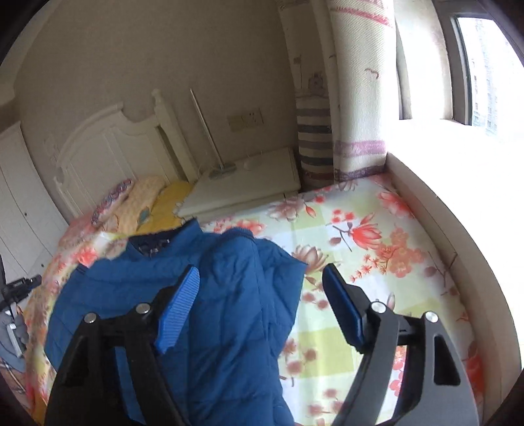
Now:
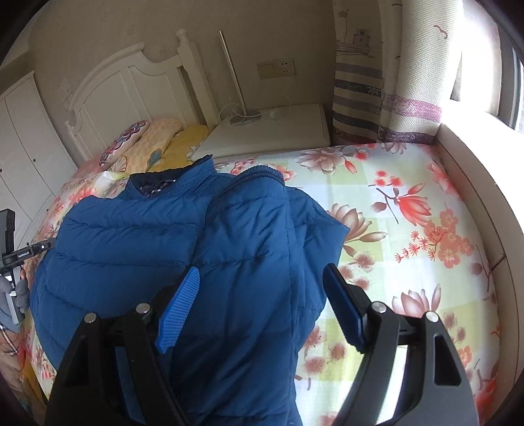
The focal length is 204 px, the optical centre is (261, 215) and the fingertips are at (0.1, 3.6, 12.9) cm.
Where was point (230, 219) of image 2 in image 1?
[215, 269]
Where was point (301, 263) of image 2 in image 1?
[271, 294]
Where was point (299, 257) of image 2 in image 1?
[269, 290]
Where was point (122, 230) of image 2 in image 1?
[136, 285]
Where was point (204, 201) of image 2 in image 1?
[195, 258]
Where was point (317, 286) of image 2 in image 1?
[286, 309]
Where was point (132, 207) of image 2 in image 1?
[140, 267]
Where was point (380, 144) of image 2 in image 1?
[334, 186]
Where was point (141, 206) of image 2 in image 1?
[147, 266]
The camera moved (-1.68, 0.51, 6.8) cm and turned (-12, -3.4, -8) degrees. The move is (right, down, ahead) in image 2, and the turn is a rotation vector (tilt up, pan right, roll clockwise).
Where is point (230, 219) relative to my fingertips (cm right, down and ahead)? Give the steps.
Match in image 1: (215, 269)
Lens distortion: small
Without the rotation = (215, 269) rotated by (12, 3.4, 8) degrees = (225, 219)
Parallax in x = 225 - 230 = -5 px, too small to triangulate
Depth: about 14.5 cm
Right of the camera = (x - centre x) * depth / focal length = (230 - 261) * 14.5 / 204 = -2.2 cm
Down from the camera = (y - centre y) * depth / focal length = (219 - 215) * 14.5 / 204 = 0.3 cm
Offset = (right, down, depth) - fingertips = (-2.2, 0.3, 14.5) - (0.1, 3.6, 12.9) = (-2.3, -3.3, 1.6) cm
Between the fingers? no
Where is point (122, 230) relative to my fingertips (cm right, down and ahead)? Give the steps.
Match in image 1: (136, 285)
Lens distortion: too large to triangulate
Depth: about 16.7 cm
Right of the camera: about -13.8 cm
Down from the camera: about 1.5 cm
Offset = (right, down, depth) - fingertips = (-13.8, 1.5, 16.7) - (0.1, 3.6, 12.9) = (-13.9, -2.1, 3.8) cm
Between the fingers? no
